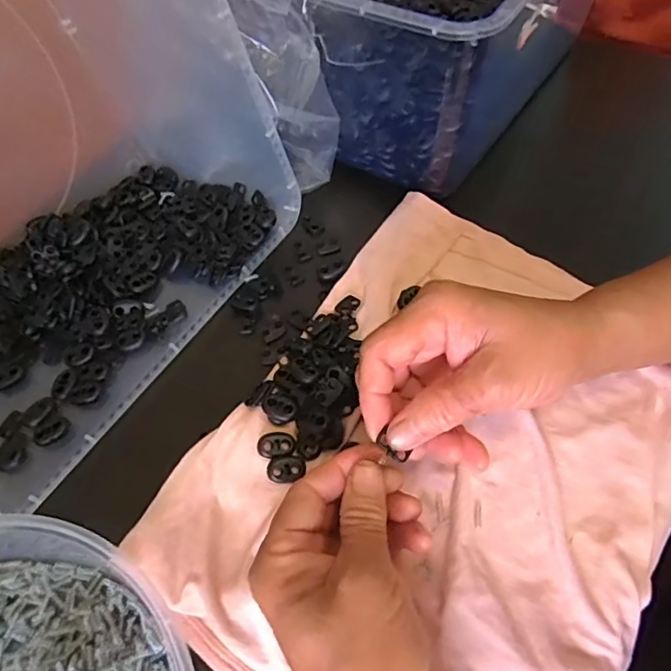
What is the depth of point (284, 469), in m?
0.294
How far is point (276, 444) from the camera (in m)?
0.301
